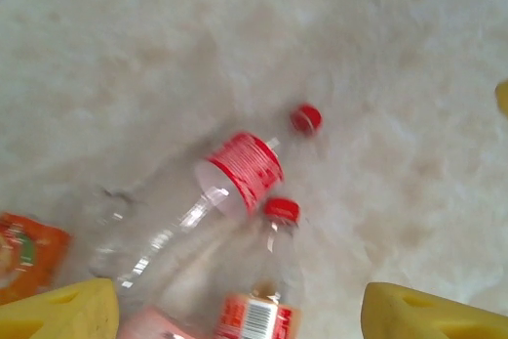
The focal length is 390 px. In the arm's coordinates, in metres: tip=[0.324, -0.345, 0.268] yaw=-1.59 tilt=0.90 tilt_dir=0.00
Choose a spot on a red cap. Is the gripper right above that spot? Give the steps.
Red cap: at (305, 116)
Going straight down, the gripper lands at: (244, 327)
Error right in the picture ≈ 0.058 m
Error up in the picture ≈ 0.187 m
Picture right, in the arm's axes = (cos(yaw), sin(yaw)) = (cos(-1.59), sin(-1.59)) = (-0.019, -1.000)
Picture up, in the arm's axes = (-sin(yaw), cos(yaw)) = (1.000, -0.019)
Move = error right * picture right + error up * picture up = 0.058 * (-0.019, -1.000) + 0.187 * (1.000, -0.019) = (0.186, -0.062) m
Goal = tip + move = (0.324, -0.345) + (0.186, -0.062) = (0.510, -0.407) m
Length of the move = sqrt(0.186^2 + (-0.062)^2) = 0.196 m
Lined up (within 0.02 m)? 0.196 >= 0.02, so no
